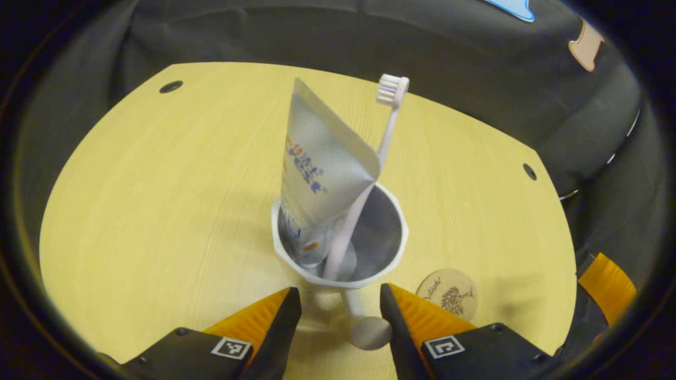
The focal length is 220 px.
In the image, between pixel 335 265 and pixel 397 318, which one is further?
pixel 335 265

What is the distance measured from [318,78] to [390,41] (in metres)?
0.19

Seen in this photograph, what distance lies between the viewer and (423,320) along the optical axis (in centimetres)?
8.7

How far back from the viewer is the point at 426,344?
6.2cm

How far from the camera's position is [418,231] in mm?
261

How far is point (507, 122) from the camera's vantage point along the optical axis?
1.505 feet

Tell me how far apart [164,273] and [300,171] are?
0.728 ft

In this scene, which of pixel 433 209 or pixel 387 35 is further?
pixel 387 35

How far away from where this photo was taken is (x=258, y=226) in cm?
22.3

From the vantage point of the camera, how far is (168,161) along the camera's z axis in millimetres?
239

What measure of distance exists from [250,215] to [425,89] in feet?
1.65

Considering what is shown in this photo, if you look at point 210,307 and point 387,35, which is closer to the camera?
point 210,307

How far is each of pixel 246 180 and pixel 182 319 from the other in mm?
203

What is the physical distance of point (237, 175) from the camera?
25.3cm

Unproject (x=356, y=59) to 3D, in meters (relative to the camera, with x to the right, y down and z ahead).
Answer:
(0.041, -0.346, 0.425)

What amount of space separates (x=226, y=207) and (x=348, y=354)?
0.740 ft

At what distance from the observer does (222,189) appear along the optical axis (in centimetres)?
23.7

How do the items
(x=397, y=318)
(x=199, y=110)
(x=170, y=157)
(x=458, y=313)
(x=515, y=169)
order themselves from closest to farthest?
(x=397, y=318) < (x=458, y=313) < (x=170, y=157) < (x=199, y=110) < (x=515, y=169)

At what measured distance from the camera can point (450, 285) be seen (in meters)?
0.22

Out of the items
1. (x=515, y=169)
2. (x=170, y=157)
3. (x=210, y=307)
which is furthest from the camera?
(x=515, y=169)

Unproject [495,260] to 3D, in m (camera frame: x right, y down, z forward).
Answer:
(0.242, 0.122, 0.255)

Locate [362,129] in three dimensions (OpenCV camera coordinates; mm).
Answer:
(41, -116, 353)

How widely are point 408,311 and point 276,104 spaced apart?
381 mm
